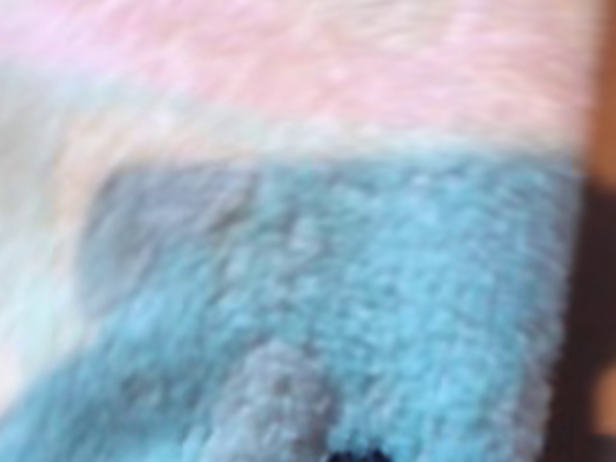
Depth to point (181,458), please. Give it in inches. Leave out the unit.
5.3
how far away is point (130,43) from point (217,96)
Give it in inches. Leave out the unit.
0.7
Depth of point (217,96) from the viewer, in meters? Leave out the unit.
0.148
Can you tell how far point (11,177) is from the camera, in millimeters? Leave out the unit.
153
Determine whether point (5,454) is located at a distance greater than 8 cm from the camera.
Yes.
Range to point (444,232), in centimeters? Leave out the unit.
13.5
